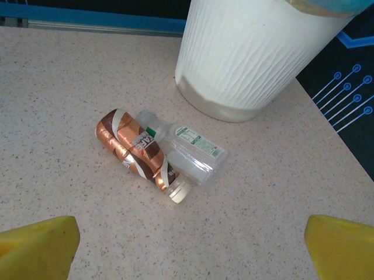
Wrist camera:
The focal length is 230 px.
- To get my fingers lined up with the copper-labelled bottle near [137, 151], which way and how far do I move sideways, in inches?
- 2.9 inches to the left.
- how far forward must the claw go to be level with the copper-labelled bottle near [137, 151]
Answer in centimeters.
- 21.2 centimeters.
